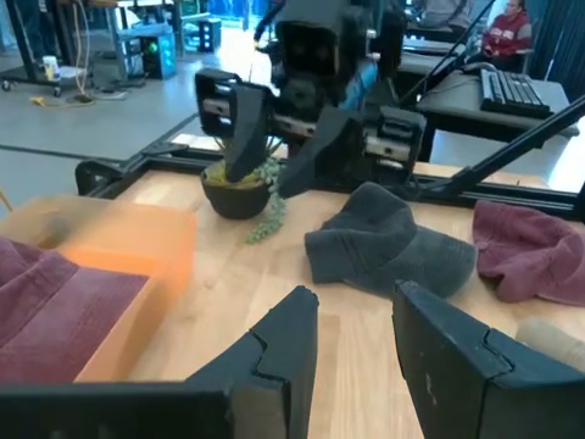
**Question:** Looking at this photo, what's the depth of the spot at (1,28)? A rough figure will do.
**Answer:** 183 in

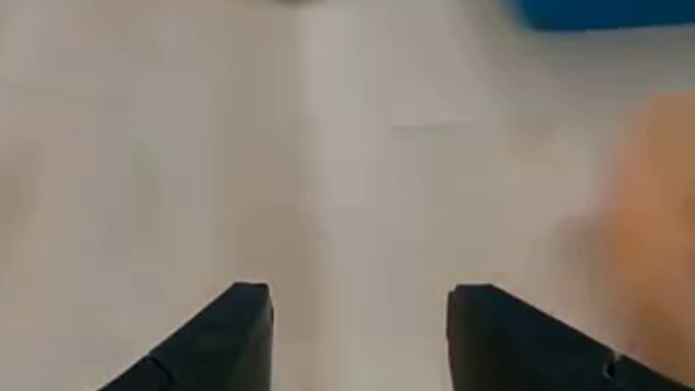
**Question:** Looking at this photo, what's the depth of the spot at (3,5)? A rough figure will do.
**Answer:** 15 in

